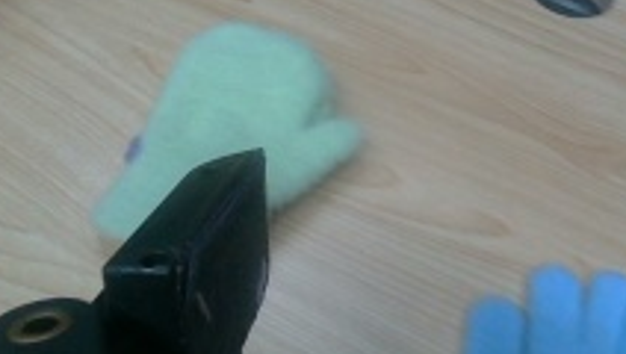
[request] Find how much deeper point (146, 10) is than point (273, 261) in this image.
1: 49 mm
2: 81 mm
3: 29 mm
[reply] 2
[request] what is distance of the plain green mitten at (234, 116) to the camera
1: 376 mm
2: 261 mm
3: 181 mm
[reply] 2
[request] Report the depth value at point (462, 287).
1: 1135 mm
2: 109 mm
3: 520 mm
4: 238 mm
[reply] 4
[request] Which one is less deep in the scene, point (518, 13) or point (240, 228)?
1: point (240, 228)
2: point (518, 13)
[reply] 1
